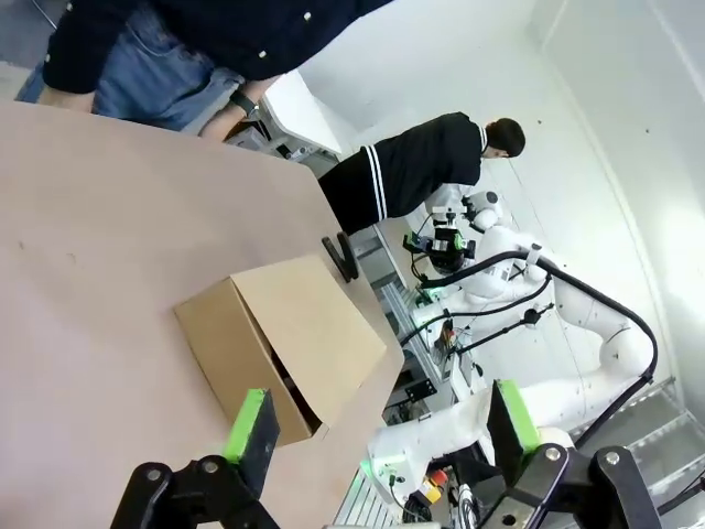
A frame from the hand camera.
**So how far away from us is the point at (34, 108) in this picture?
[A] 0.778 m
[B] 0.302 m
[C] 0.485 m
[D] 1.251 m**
B

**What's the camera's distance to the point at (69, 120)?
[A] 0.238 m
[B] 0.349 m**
B

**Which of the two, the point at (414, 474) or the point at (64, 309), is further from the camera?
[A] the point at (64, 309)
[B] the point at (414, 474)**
B

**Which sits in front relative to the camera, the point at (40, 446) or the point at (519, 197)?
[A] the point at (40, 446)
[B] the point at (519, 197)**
A

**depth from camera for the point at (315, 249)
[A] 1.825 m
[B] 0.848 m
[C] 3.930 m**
B

